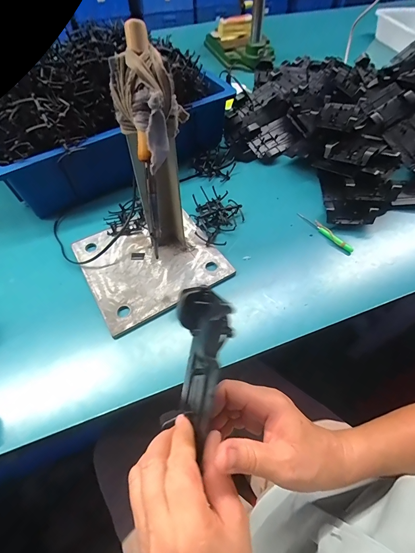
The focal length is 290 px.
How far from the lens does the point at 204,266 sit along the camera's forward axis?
44.0cm

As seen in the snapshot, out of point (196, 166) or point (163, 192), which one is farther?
point (196, 166)

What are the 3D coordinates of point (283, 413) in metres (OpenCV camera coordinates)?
(0.064, 0.116, 0.244)

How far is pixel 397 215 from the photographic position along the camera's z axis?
19.76 inches

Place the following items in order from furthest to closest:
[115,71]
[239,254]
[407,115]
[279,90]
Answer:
[279,90]
[407,115]
[239,254]
[115,71]

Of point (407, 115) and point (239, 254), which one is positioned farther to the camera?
point (407, 115)

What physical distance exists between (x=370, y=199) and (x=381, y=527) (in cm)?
42.2

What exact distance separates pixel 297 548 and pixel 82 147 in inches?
22.60

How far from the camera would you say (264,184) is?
1.828ft

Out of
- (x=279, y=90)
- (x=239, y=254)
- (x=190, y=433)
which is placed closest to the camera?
(x=190, y=433)

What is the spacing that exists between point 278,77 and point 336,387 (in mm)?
843

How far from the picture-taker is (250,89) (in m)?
0.743

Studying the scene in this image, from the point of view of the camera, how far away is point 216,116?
22.62 inches

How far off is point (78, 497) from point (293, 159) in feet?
3.246

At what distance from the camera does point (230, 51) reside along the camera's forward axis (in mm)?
820

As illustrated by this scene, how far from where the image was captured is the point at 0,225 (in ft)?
1.696

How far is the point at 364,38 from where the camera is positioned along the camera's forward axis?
36.09 inches

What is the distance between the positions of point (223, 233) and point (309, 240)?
0.470 feet

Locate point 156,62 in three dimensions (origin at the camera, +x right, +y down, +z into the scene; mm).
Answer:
(-46, -193, 260)

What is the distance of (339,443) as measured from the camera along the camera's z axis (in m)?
0.252

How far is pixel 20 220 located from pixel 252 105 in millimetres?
531

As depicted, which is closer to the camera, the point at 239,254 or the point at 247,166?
the point at 239,254

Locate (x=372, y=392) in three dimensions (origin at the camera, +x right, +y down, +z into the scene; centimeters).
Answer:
(47.9, 33.6, 83.8)
